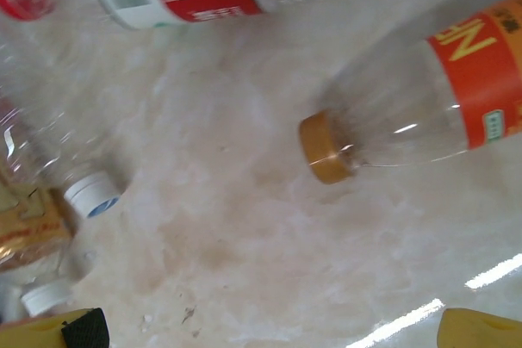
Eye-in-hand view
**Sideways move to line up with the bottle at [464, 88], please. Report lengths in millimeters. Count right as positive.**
79

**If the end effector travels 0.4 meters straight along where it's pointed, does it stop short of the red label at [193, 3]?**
No.

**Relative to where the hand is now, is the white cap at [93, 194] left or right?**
left

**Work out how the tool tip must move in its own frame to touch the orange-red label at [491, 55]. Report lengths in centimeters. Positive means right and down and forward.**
(8.7, -6.5, 7.4)

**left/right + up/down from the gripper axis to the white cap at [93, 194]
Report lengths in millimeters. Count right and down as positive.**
(-122, 27)

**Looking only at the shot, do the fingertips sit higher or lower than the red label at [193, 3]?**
Lower.

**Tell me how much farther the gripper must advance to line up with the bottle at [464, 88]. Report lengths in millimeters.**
74

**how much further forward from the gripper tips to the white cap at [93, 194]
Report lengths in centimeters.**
14.2

